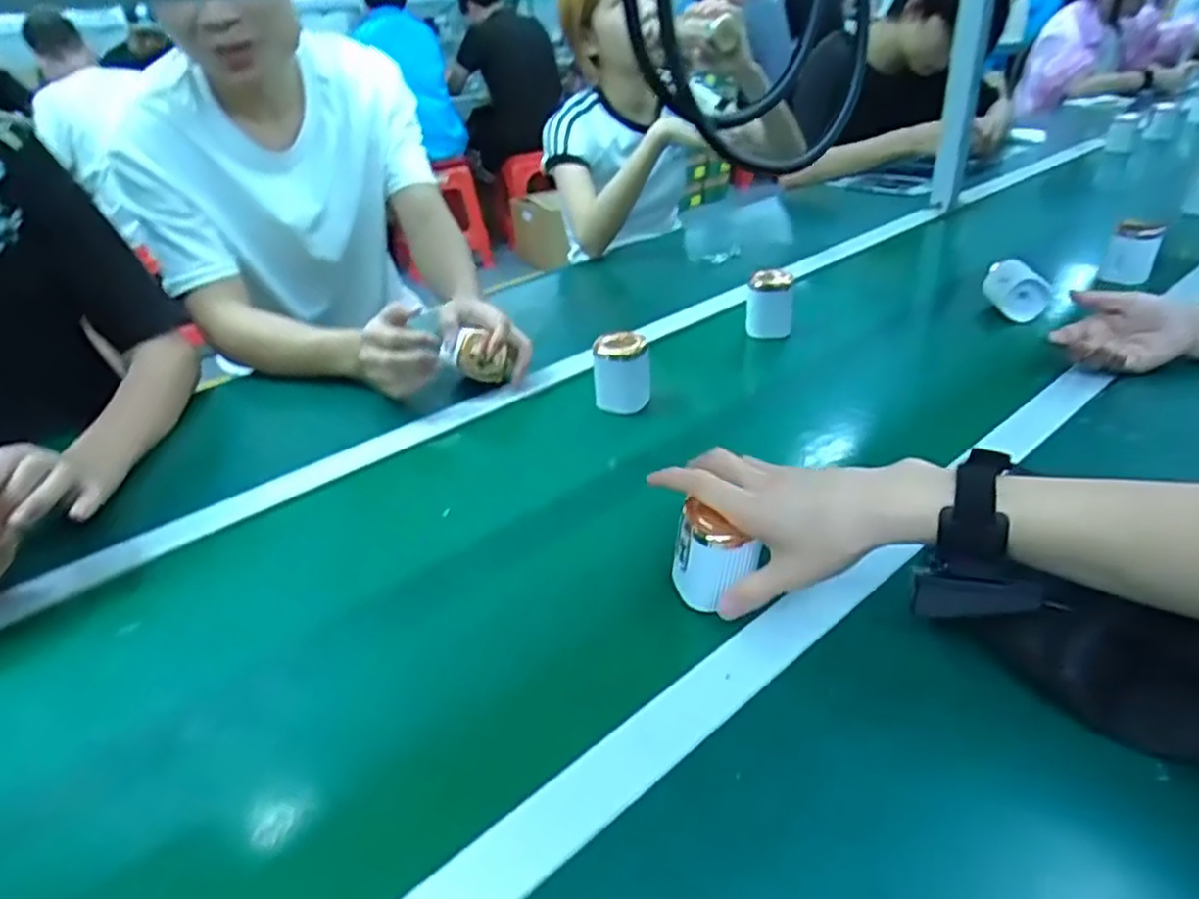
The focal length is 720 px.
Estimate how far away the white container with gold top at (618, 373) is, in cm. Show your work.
Endpoints: (622, 331), (622, 415)
Physical span ≈ 9.1 cm
Apparent span = 415 - 331 = 84 px
Depth = focal length * physical span / apparent span = 720 * 9.1 / 84 = 78.0 cm
